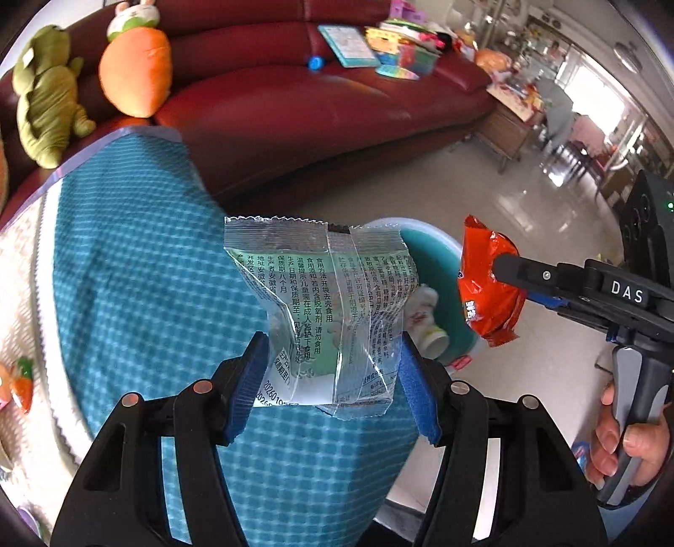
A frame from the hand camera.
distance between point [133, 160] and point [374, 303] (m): 0.41
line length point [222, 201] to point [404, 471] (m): 0.83
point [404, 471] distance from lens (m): 0.53
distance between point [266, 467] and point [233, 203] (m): 0.55
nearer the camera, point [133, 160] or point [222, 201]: point [133, 160]
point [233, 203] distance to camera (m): 0.57
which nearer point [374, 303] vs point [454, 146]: point [374, 303]
